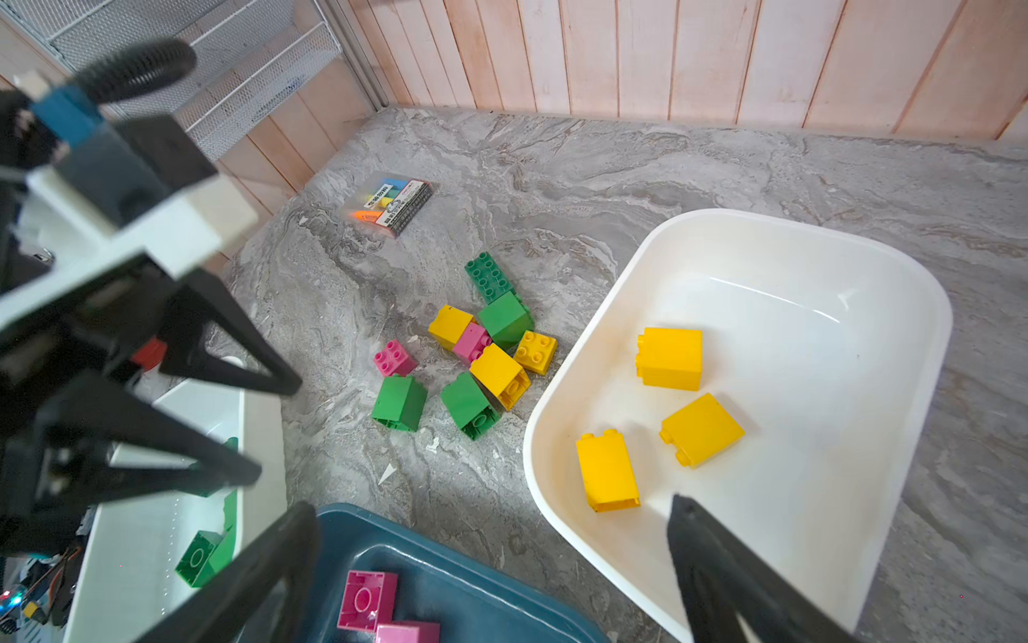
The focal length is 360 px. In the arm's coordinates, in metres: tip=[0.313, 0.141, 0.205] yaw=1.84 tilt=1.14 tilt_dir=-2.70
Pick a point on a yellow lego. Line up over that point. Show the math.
Yellow lego: pixel (612, 492)
Where the gripper would land: (583, 566)
Error right in the picture ~ 0.028 m
Error up in the picture ~ 0.035 m
Picture right, in the arm's axes = (cos(yaw), sin(yaw)) = (cos(1.84), sin(1.84)) = (-0.266, 0.964)
Picture up, in the arm's axes = (-sin(yaw), cos(yaw)) = (-0.964, -0.266)
Move = error right * picture right + error up * picture up = 0.028 * (-0.266, 0.964) + 0.035 * (-0.964, -0.266) = (-0.041, 0.018) m
Target = tip + move = (0.313, 0.141) + (-0.041, 0.018) = (0.272, 0.159) m
Length of the move = sqrt((-0.041)**2 + 0.018**2) = 0.045 m
Lined up already (within 0.02 m)? 0.045 >= 0.02, so no
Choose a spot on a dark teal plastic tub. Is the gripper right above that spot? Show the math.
Dark teal plastic tub: pixel (487, 608)
Where the gripper would land: (583, 566)
Error right in the picture ~ -0.067 m
Error up in the picture ~ -0.021 m
Picture right, in the arm's axes = (cos(yaw), sin(yaw)) = (cos(1.84), sin(1.84)) = (-0.266, 0.964)
Picture up, in the arm's axes = (-sin(yaw), cos(yaw)) = (-0.964, -0.266)
Move = error right * picture right + error up * picture up = -0.067 * (-0.266, 0.964) + (-0.021) * (-0.964, -0.266) = (0.038, -0.059) m
Target = tip + move = (0.313, 0.141) + (0.038, -0.059) = (0.351, 0.082) m
Length of the move = sqrt(0.038**2 + (-0.059)**2) = 0.070 m
Lined up (within 0.02 m)? 0.070 >= 0.02, so no
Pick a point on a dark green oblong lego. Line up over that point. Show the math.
Dark green oblong lego: pixel (469, 407)
Where the gripper would land: (583, 566)
Error right in the picture ~ -0.072 m
Error up in the picture ~ 0.103 m
Picture right, in the arm's axes = (cos(yaw), sin(yaw)) = (cos(1.84), sin(1.84)) = (-0.266, 0.964)
Picture up, in the arm's axes = (-sin(yaw), cos(yaw)) = (-0.964, -0.266)
Move = error right * picture right + error up * picture up = -0.072 * (-0.266, 0.964) + 0.103 * (-0.964, -0.266) = (-0.080, -0.097) m
Target = tip + move = (0.313, 0.141) + (-0.080, -0.097) = (0.233, 0.044) m
Length of the move = sqrt((-0.080)**2 + (-0.097)**2) = 0.126 m
Lined up already (within 0.02 m)? 0.126 >= 0.02, so no
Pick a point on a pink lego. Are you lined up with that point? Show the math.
Pink lego: pixel (369, 595)
Where the gripper would land: (583, 566)
Error right in the picture ~ -0.149 m
Error up in the picture ~ -0.014 m
Picture right, in the arm's axes = (cos(yaw), sin(yaw)) = (cos(1.84), sin(1.84)) = (-0.266, 0.964)
Picture up, in the arm's axes = (-sin(yaw), cos(yaw)) = (-0.964, -0.266)
Move = error right * picture right + error up * picture up = -0.149 * (-0.266, 0.964) + (-0.014) * (-0.964, -0.266) = (0.053, -0.140) m
Target = tip + move = (0.313, 0.141) + (0.053, -0.140) = (0.366, 0.001) m
Length of the move = sqrt(0.053**2 + (-0.140)**2) = 0.150 m
Lined up (within 0.02 m)? 0.150 >= 0.02, so no
